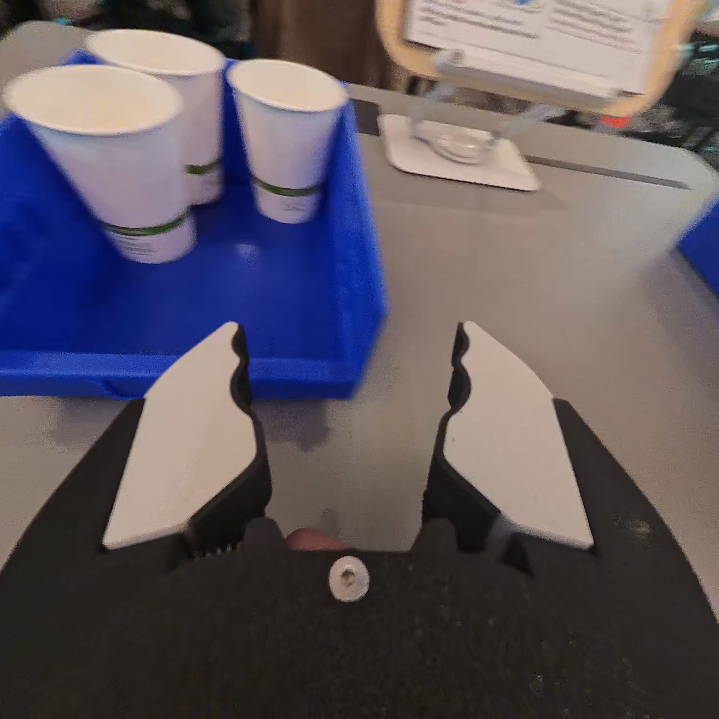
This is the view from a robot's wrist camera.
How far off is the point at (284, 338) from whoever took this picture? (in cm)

Around 26.5 cm.

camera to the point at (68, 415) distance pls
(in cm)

Around 20.6 cm.

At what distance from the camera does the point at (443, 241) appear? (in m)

0.377 m or so.

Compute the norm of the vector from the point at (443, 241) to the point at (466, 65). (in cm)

~16.4 cm

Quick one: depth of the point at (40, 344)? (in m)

Approximately 0.208 m.

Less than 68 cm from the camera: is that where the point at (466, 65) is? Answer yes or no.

Yes.

